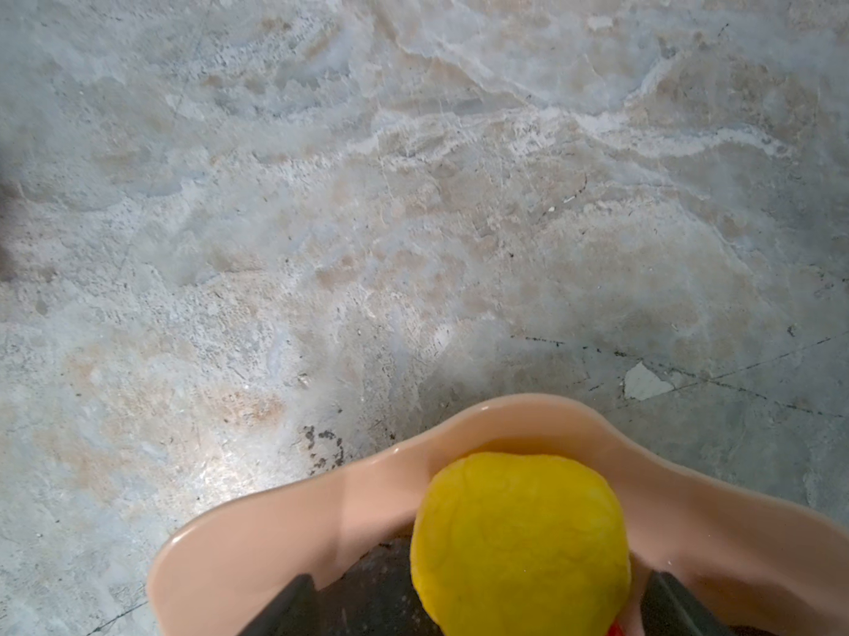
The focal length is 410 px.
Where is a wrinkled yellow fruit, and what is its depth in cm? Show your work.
Position in the image: (518, 546)
Edges: (418, 593), (628, 593)
Size in the image = 628 - 418 = 210 px
Real size ~ 4.8 cm
Distance from the camera = focal length * real size / size in the image = 410 * 4.8 / 210 = 9.4 cm
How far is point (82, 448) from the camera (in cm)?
17.1
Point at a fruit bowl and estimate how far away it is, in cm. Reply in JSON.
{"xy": [779, 572], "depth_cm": 12.4}
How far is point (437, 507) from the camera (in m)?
0.10
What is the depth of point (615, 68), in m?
0.17
